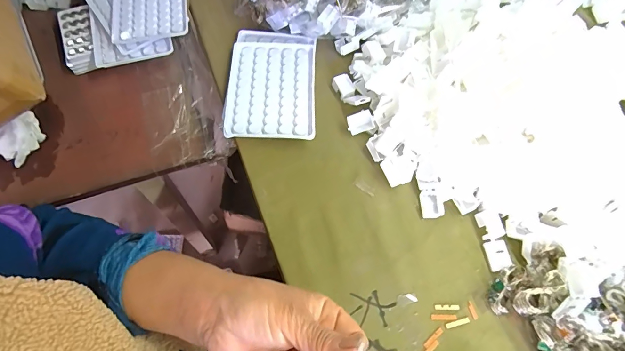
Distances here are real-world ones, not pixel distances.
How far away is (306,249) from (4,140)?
1.167 ft

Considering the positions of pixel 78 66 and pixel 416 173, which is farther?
pixel 78 66

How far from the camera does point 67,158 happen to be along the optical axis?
410 mm

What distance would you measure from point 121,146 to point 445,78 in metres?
0.364

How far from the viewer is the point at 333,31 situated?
41.2 centimetres

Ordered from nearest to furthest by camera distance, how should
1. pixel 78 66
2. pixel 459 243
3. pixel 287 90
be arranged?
pixel 459 243 → pixel 287 90 → pixel 78 66

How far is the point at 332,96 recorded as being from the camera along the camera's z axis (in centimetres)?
42.2

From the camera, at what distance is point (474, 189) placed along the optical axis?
376 mm

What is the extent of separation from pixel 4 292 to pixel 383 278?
28.1cm

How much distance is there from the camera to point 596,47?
17.74 inches

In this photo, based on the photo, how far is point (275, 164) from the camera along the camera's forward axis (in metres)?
0.385

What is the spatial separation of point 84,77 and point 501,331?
54.0cm

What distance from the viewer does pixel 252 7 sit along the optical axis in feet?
1.439

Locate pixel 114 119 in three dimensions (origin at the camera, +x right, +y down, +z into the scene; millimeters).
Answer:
(-239, -68, 434)

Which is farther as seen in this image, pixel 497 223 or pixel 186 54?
pixel 186 54

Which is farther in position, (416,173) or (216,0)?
(216,0)

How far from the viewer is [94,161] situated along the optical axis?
0.411 meters

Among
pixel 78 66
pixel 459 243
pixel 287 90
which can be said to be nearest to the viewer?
pixel 459 243

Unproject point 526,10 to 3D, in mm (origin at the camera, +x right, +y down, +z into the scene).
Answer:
(242, -188, 433)

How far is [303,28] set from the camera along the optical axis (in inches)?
17.04

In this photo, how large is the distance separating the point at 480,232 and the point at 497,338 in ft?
0.303

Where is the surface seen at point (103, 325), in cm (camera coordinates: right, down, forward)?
(-14.6, 10.4, 25.2)

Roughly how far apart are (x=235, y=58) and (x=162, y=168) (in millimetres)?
151
